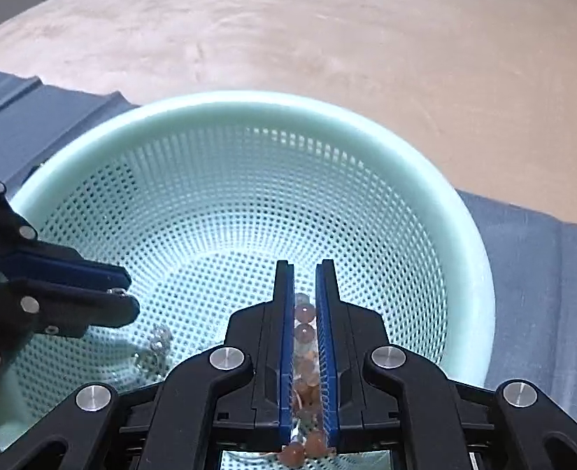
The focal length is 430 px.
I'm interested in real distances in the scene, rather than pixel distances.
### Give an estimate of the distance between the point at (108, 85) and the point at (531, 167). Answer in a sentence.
The point at (531, 167) lies at a distance from the point at (108, 85) of about 39.6 centimetres.

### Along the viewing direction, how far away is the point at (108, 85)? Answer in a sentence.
Looking through the camera, the point at (108, 85) is about 39.1 centimetres away.

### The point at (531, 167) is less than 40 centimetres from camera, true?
yes

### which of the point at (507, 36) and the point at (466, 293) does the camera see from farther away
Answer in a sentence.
Between the point at (507, 36) and the point at (466, 293), the more distant from the lens is the point at (507, 36).

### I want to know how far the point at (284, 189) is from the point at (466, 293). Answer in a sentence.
The distance of the point at (284, 189) from the point at (466, 293) is about 12.0 centimetres.

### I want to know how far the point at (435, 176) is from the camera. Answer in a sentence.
The point at (435, 176) lies at roughly 17.5 centimetres from the camera.

